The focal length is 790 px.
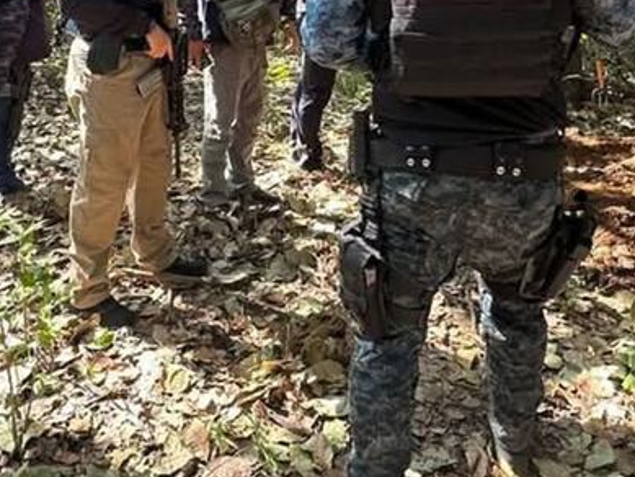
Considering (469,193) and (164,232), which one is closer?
(469,193)

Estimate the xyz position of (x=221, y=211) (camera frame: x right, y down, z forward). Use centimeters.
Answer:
(-59, -17, 480)

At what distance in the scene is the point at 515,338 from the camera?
250 centimetres

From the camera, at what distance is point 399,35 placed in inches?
72.9

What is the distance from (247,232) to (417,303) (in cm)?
252

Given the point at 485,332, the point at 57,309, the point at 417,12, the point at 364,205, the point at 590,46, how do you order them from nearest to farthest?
the point at 417,12 < the point at 364,205 < the point at 485,332 < the point at 57,309 < the point at 590,46

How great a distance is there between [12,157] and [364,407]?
4190 millimetres

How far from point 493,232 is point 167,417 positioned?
154 centimetres

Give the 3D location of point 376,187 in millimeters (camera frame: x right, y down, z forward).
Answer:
(159, -143, 2138)

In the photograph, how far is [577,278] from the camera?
3.99 m

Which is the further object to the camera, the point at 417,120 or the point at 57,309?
the point at 57,309

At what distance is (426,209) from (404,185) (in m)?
0.09

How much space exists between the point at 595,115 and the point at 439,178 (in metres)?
5.53

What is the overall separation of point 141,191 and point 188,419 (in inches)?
48.6

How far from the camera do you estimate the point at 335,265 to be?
415cm

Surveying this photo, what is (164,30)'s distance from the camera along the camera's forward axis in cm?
336

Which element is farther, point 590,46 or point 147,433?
point 590,46

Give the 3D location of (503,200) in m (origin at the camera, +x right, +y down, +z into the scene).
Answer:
(0.48, -0.10, 2.05)

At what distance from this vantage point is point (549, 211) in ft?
6.95

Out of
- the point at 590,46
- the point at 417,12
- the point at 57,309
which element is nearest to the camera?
the point at 417,12

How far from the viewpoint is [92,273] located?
3571 mm

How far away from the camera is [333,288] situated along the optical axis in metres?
3.94

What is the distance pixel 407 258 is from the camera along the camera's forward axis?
6.91 feet
